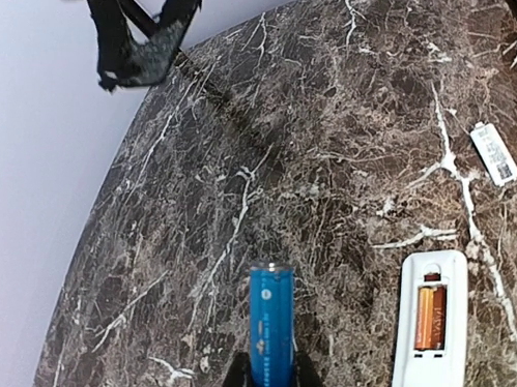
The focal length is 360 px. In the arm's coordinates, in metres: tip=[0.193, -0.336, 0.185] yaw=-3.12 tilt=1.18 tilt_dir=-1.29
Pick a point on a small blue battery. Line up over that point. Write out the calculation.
Small blue battery: pixel (270, 279)
Spot straight below the gripper: (398, 385)
Error right in the picture ~ 0.016 m, ignoring height (the point only appears left of the landing spot because of the viewpoint)
Error up in the picture ~ 0.015 m
Picture right, in the arm's axes = (cos(yaw), sin(yaw)) = (cos(-3.12), sin(-3.12)) = (-1.000, -0.022)
Picture up, in the arm's axes = (-sin(yaw), cos(yaw)) = (0.022, -1.000)
Move = error right * picture right + error up * picture up = 0.016 * (-1.000, -0.022) + 0.015 * (0.022, -1.000) = (-0.016, -0.015) m
Goal = tip + move = (0.193, -0.336) + (-0.016, -0.015) = (0.177, -0.351) m
Length of the move = sqrt((-0.016)**2 + (-0.015)**2) = 0.022 m
Lined up to begin with (within 0.02 m)? 0.022 >= 0.02, so no
